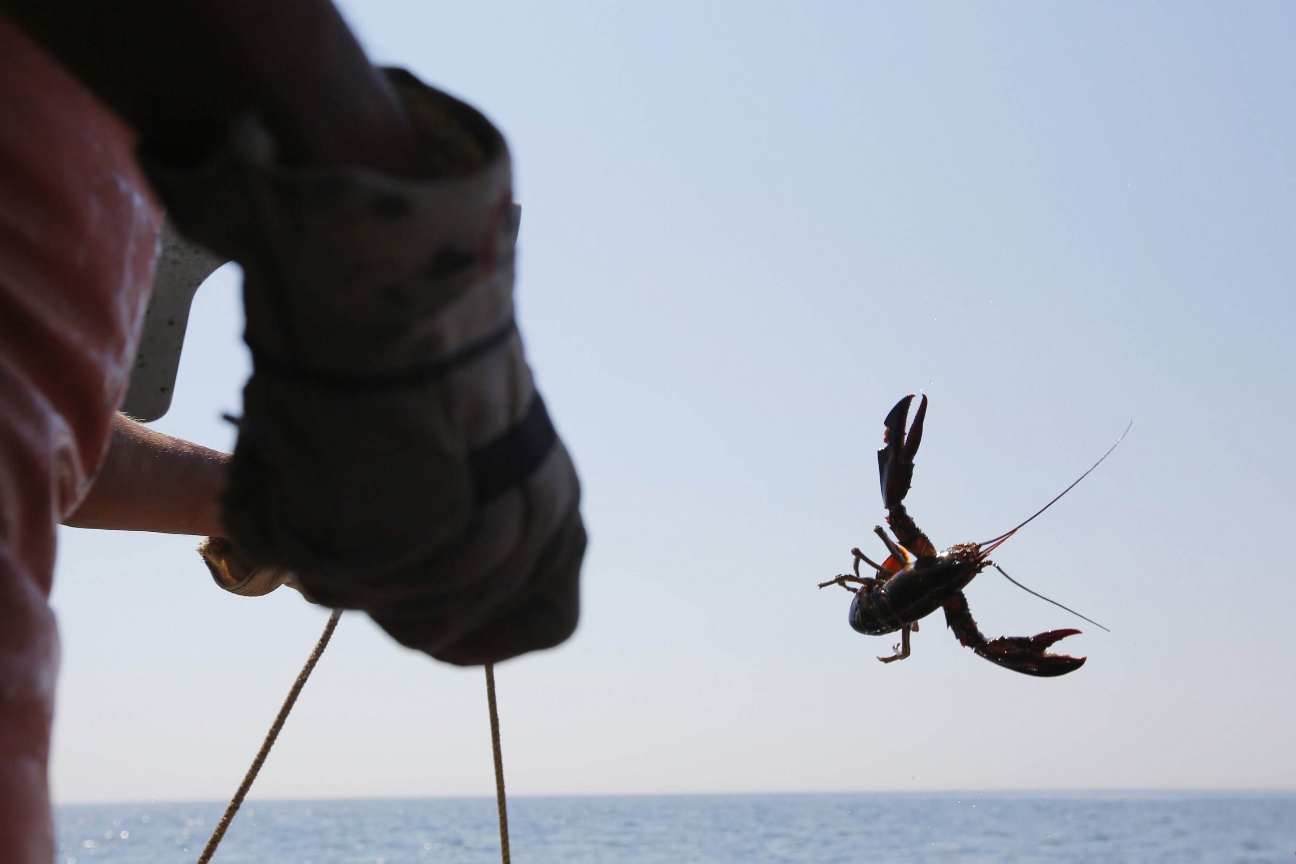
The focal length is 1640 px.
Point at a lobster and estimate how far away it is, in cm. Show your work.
Position in the image: (939, 571)
Endpoints: (879, 450), (1037, 675)
Apparent size = √((1037 − 879)² + (675 − 450)²) = 275 px
Actual size ≈ 23.0 cm
Depth = focal length × actual size ÷ apparent size = 1640 × 23.0 ÷ 275 = 137.2 cm
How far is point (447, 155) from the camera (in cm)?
54.1
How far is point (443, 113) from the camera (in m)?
0.542
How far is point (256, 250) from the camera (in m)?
0.526
